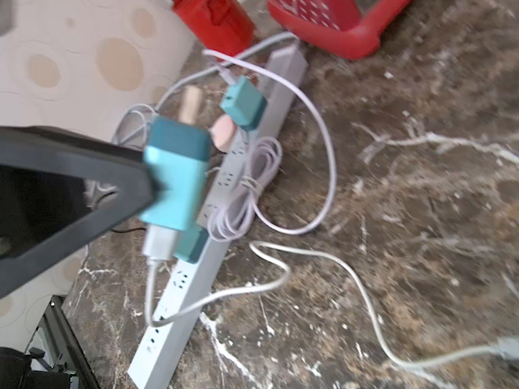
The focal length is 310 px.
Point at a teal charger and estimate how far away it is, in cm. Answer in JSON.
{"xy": [179, 144], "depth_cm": 13.1}
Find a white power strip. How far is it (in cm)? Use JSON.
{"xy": [152, 367], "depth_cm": 33.6}
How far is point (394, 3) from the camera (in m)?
0.303
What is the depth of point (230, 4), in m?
0.513
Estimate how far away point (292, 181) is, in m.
0.350
